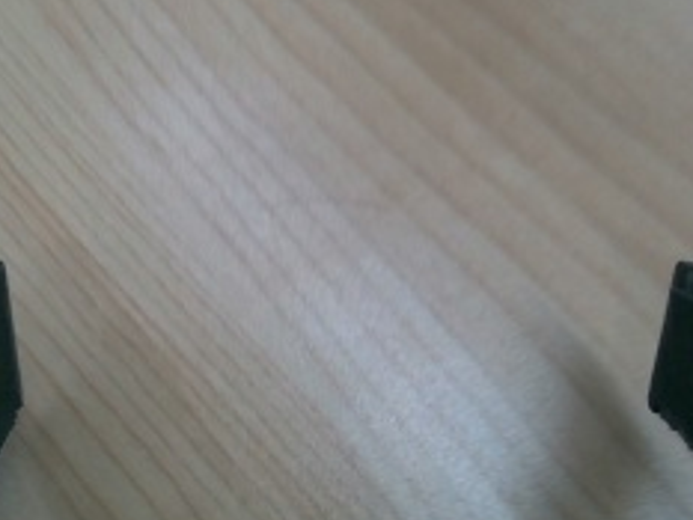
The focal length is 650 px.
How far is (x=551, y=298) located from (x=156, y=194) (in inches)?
2.84

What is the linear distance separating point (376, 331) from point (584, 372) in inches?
1.36

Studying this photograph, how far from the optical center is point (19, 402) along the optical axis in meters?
0.095

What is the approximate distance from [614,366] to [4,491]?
0.098 metres

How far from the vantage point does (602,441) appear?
4.20 inches

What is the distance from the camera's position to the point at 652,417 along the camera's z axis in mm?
109

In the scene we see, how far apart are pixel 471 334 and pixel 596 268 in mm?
27

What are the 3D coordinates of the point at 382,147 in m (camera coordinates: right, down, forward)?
(0.006, -0.022, 0.125)

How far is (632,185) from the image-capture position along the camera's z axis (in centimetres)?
12.7

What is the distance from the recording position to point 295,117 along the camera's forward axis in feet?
0.412

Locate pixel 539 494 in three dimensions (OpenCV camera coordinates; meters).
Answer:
(0.029, 0.035, 0.102)

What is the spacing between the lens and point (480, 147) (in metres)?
0.127

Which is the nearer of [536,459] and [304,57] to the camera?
[536,459]

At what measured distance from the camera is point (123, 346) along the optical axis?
10.3 centimetres

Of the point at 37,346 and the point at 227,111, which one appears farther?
the point at 227,111

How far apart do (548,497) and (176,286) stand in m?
0.067

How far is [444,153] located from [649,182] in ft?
0.127

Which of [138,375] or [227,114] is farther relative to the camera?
[227,114]

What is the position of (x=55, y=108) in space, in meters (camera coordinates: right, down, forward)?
(-0.057, -0.030, 0.120)

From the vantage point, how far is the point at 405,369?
10.7 cm

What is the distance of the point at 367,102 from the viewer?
0.423 feet
